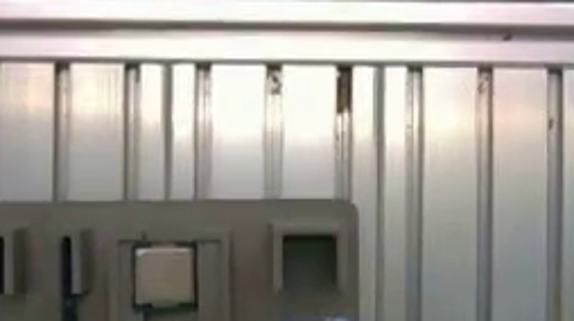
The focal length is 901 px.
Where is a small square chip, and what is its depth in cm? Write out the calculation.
Position in the image: (163, 279)
Edges: (165, 245), (165, 308)
Apparent span = 308 - 245 = 63 px
True span ≈ 3.4 cm
Depth = focal length × true span / apparent span = 901 × 3.4 / 63 = 48.6 cm
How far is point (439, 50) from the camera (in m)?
0.510
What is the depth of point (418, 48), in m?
0.510
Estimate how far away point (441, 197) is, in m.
0.510
